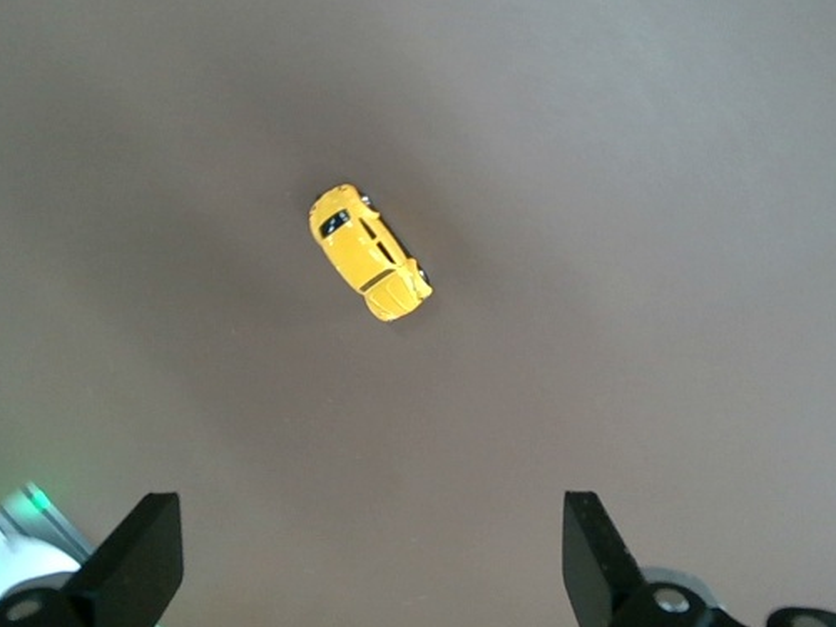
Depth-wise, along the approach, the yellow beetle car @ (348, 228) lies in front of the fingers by 0.290 m.
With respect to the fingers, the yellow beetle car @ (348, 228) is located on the left.
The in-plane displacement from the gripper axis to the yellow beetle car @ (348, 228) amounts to 0.036 m to the left and 0.059 m up.
